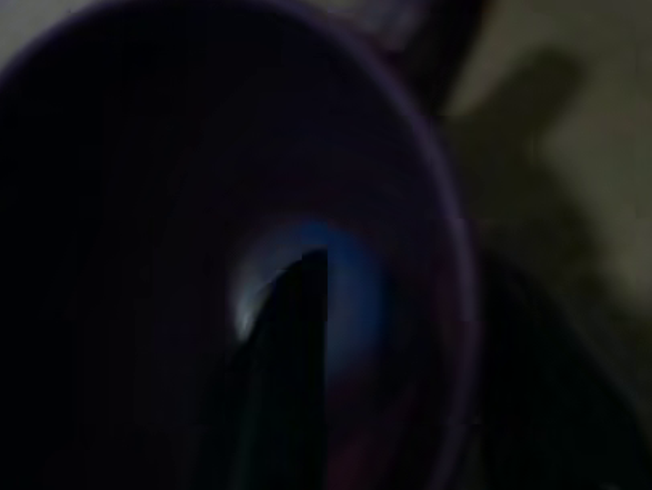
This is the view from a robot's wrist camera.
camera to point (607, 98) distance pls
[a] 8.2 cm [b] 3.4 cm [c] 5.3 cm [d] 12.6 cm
d
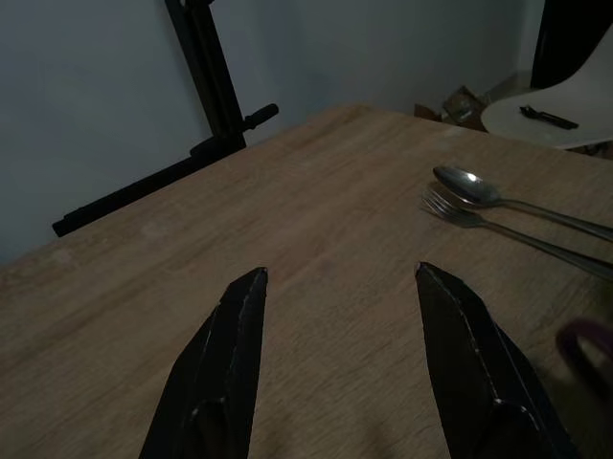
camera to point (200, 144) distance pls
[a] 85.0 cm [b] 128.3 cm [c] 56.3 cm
a
